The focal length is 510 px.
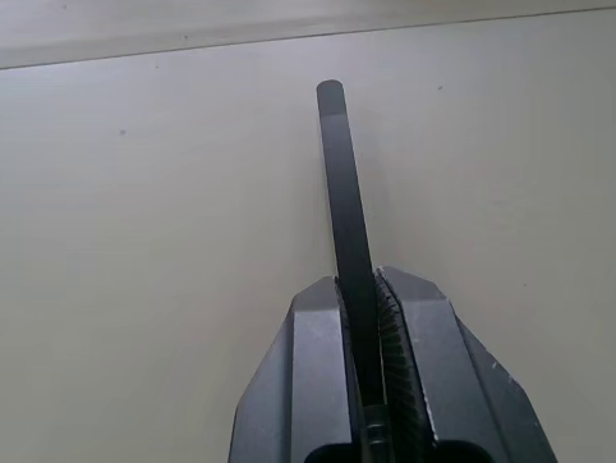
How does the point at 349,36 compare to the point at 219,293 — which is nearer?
the point at 219,293

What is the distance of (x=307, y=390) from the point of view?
0.213 ft

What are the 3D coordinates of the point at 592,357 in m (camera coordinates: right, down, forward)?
(0.053, 0.023, 0.093)

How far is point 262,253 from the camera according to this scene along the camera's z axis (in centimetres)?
11.5

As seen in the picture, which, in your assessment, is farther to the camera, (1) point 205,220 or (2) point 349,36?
(2) point 349,36

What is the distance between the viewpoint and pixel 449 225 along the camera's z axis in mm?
116

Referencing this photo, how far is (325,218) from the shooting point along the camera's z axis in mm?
120

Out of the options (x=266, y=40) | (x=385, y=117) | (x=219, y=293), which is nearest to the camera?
(x=219, y=293)

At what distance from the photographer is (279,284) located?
10.9cm

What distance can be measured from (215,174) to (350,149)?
0.04m

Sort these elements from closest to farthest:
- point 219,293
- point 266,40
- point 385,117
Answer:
1. point 219,293
2. point 385,117
3. point 266,40

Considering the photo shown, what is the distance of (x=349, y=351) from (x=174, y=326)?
4.9 centimetres

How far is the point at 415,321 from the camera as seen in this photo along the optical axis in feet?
0.24

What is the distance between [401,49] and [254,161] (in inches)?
2.78

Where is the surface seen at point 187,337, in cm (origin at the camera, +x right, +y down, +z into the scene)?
(-2.5, 2.2, 10.4)

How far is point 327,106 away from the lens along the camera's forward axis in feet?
0.45

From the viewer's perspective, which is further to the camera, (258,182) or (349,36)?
(349,36)

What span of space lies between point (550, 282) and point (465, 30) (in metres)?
0.10

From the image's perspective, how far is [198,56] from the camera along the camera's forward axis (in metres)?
0.18

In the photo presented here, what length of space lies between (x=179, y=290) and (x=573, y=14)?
161 millimetres

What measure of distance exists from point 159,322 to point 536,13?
0.16m

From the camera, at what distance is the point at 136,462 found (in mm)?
88

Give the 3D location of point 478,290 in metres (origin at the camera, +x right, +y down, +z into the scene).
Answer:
(0.036, 0.012, 0.105)
